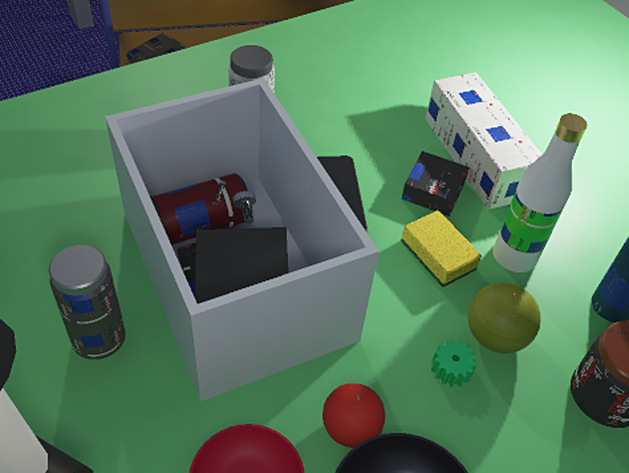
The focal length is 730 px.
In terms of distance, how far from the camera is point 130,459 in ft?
2.48

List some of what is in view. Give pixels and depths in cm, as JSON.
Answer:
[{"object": "can", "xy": [199, 207], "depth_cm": 90.3}, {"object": "bottle", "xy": [539, 198], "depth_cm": 84.8}, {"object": "sponge", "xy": [441, 249], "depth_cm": 92.7}, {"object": "gear", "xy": [454, 363], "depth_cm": 82.8}]

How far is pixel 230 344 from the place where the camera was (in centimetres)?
74.2

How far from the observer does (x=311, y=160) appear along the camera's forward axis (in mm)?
816

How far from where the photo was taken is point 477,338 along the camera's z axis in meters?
0.85

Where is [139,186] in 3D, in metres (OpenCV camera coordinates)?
(-0.186, -0.053, 0.773)

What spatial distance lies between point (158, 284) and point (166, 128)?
19.1 centimetres

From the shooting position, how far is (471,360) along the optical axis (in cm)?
83.2

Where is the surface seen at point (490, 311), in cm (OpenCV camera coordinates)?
(19.9, 8.5, 82.4)

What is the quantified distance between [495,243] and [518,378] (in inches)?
7.51

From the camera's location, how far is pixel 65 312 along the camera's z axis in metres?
0.76

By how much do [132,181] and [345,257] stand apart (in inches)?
9.81

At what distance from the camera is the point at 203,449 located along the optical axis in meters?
0.74

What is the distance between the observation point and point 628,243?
830 millimetres
